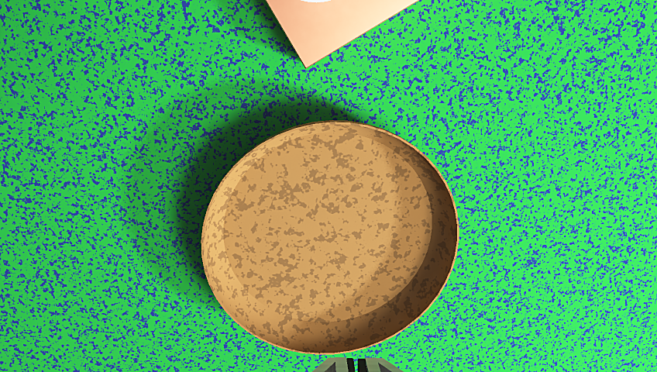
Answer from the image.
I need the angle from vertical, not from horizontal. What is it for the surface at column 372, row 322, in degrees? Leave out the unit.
40
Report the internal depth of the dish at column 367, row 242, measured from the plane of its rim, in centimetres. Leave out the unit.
1.7
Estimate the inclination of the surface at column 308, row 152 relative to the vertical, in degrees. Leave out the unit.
90
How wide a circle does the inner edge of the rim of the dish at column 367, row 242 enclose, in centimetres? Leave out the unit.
13.3
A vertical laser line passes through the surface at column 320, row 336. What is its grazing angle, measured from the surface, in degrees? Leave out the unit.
33
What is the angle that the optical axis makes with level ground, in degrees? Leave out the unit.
68
